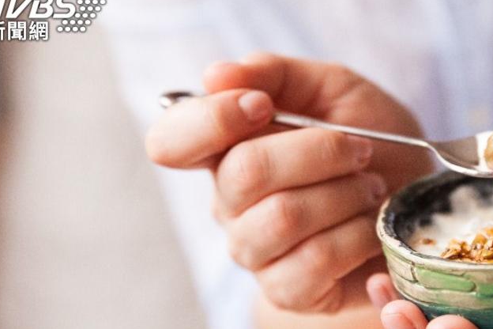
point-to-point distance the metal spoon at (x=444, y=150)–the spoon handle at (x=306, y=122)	5.9 cm
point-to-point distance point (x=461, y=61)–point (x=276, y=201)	18.7 cm
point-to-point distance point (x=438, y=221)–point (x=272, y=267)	7.3 cm
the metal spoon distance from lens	43.2 cm
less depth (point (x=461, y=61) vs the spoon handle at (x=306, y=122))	the spoon handle at (x=306, y=122)
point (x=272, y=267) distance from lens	45.8 cm
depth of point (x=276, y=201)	44.0 cm
